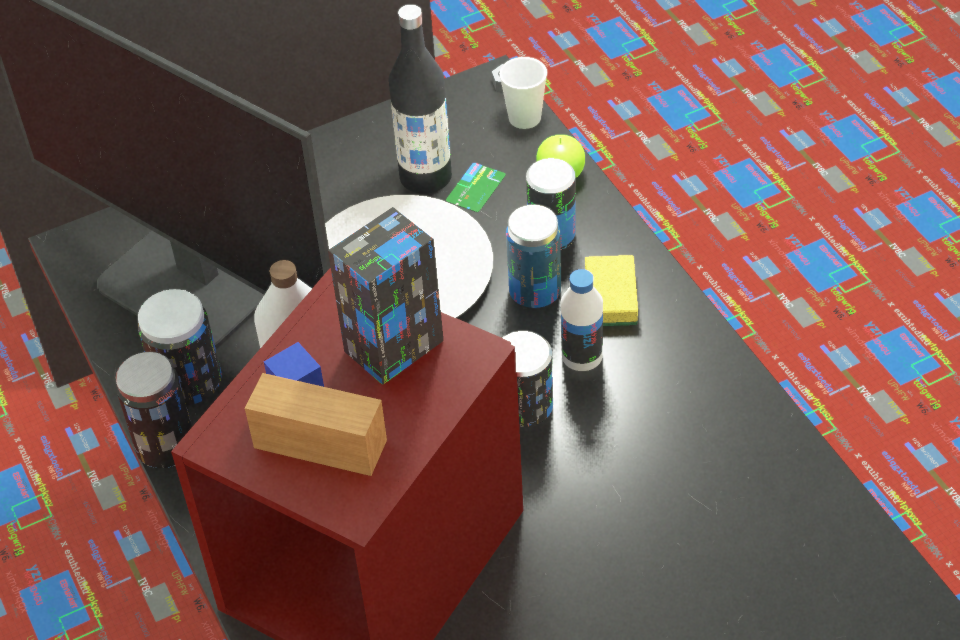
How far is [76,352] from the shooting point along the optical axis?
10.464 ft

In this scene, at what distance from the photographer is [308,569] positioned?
2.148 metres

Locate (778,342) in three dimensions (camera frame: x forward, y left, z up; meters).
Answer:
(3.219, -0.535, -0.040)

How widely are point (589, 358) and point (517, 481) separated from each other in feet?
0.827

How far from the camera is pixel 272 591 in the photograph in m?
2.130

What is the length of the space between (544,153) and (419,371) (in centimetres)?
67.2

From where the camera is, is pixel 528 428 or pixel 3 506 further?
pixel 3 506

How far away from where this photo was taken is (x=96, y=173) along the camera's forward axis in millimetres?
2427

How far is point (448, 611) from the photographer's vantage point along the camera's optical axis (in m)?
2.102

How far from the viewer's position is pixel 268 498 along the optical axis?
185.0 cm

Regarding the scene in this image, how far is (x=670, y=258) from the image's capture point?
2.469 metres

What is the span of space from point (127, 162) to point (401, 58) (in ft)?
1.281

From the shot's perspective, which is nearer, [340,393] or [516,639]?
[340,393]

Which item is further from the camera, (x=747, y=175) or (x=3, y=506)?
(x=747, y=175)

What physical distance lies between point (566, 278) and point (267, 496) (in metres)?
0.730

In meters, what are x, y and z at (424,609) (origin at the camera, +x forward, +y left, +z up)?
(2.028, 0.063, -0.327)

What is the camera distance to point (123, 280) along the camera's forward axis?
97.46 inches
